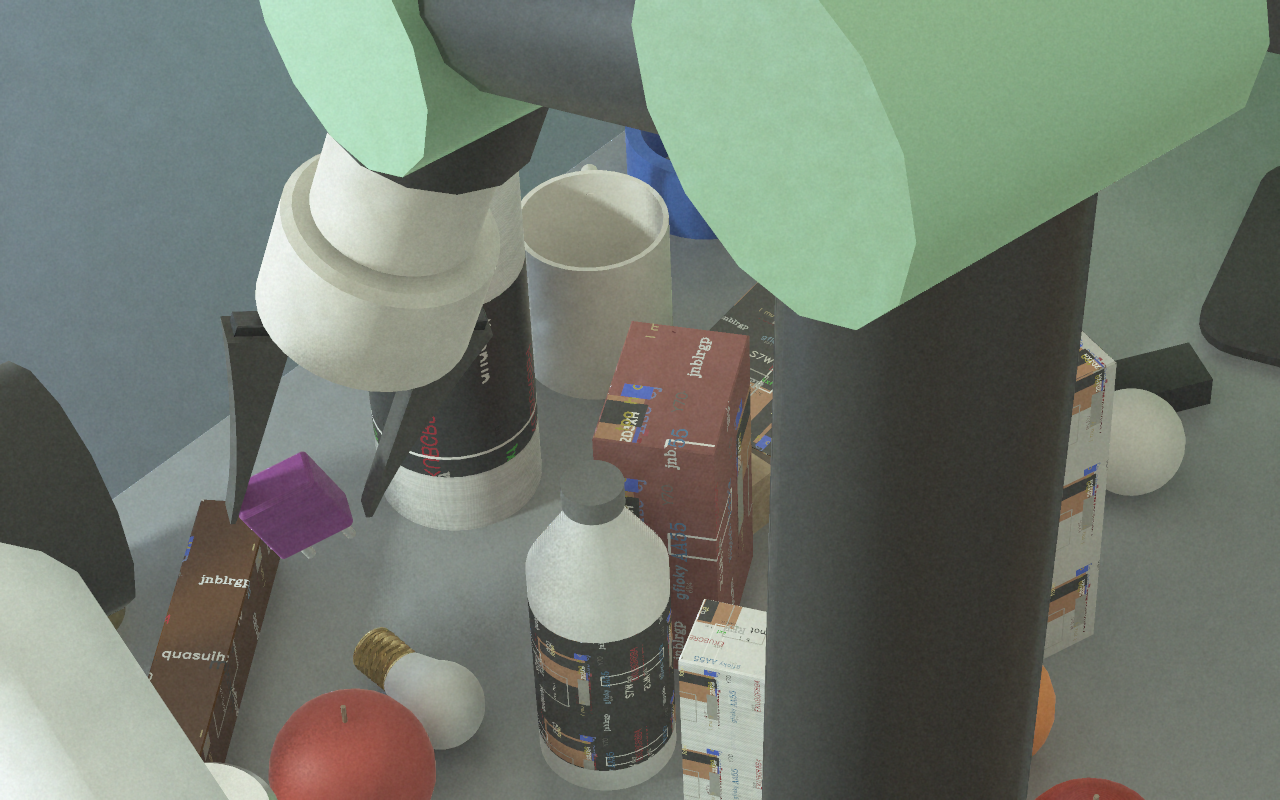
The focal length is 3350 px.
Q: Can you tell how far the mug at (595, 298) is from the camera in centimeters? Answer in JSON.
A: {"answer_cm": 180}
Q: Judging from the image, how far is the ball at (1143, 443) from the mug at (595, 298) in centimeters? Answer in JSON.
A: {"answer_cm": 30}
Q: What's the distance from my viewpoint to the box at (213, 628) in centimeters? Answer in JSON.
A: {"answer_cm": 168}
